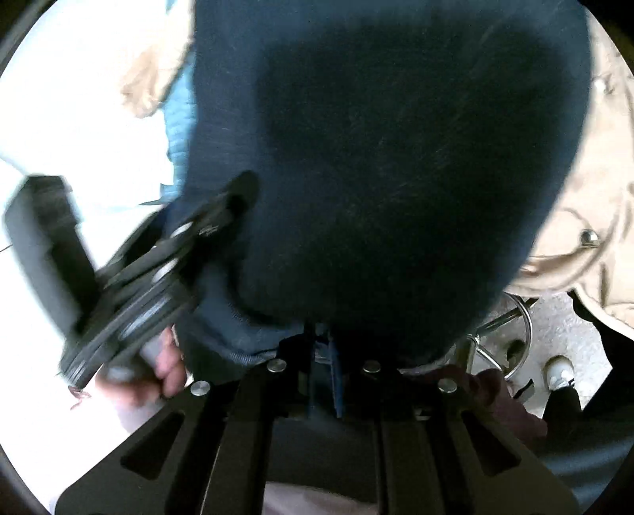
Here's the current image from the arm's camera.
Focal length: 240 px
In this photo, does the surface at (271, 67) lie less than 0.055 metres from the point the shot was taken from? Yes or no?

no

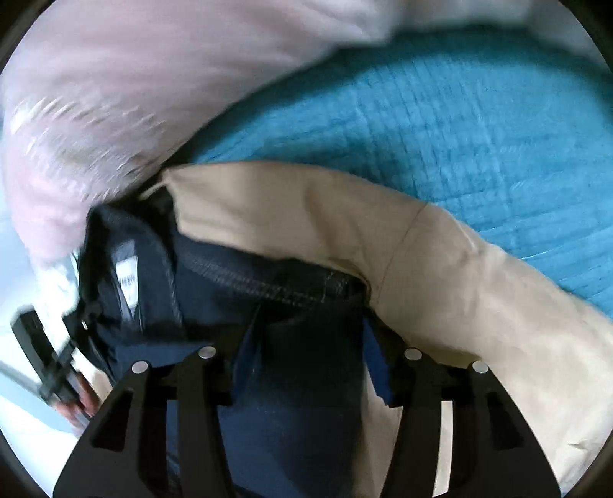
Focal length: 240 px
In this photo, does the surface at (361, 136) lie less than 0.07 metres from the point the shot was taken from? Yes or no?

no

